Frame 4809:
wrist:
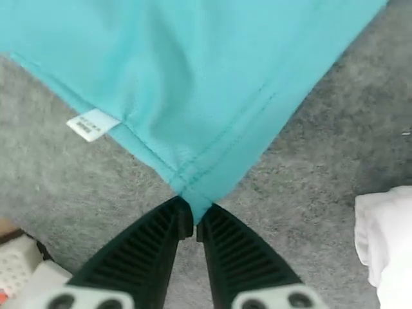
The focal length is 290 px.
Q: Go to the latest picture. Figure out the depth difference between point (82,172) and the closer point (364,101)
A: 3.8 centimeters
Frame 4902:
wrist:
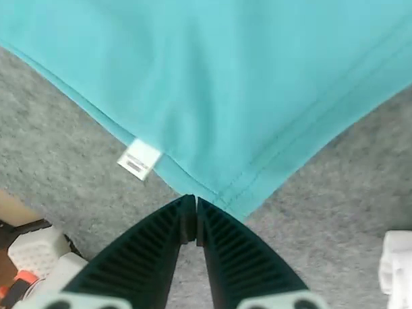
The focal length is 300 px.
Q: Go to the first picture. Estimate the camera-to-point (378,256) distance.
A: 15.1 centimeters
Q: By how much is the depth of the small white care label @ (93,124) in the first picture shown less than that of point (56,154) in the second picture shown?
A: 4.3 centimeters
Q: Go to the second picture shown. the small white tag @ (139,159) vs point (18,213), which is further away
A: point (18,213)
